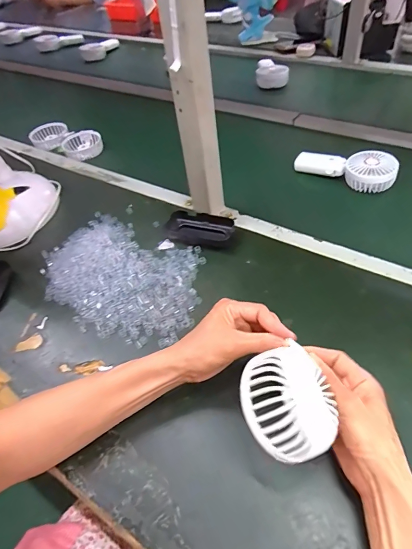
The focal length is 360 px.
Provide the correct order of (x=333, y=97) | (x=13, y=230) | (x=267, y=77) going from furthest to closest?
1. (x=333, y=97)
2. (x=267, y=77)
3. (x=13, y=230)

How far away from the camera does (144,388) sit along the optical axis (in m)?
0.383

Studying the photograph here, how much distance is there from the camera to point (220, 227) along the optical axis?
0.568 metres

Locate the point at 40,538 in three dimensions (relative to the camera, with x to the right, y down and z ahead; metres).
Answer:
(-0.198, 0.316, 0.471)

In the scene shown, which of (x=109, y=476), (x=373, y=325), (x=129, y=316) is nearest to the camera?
(x=109, y=476)

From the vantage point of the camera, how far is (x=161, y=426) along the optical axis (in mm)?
417

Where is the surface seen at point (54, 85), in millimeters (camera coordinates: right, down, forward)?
(-481, -605, 1142)

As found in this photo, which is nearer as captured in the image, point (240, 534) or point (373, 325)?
point (240, 534)

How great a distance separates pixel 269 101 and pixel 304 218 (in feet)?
1.608

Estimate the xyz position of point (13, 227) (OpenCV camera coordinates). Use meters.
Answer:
(-0.327, -0.082, 0.632)

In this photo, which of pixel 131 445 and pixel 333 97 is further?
pixel 333 97

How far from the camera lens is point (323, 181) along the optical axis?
0.682m

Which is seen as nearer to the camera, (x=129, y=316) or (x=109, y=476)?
(x=109, y=476)

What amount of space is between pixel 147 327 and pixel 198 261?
0.413 feet

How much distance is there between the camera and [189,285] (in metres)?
0.523

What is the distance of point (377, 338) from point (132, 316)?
31.4 centimetres

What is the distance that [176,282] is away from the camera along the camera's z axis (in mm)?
525

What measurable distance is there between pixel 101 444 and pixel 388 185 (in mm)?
589

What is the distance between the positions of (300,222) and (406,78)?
2.106ft

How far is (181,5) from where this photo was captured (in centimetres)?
39.1

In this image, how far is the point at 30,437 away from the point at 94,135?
2.194 feet

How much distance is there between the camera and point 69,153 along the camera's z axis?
81.5 cm

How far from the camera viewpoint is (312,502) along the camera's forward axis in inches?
13.84
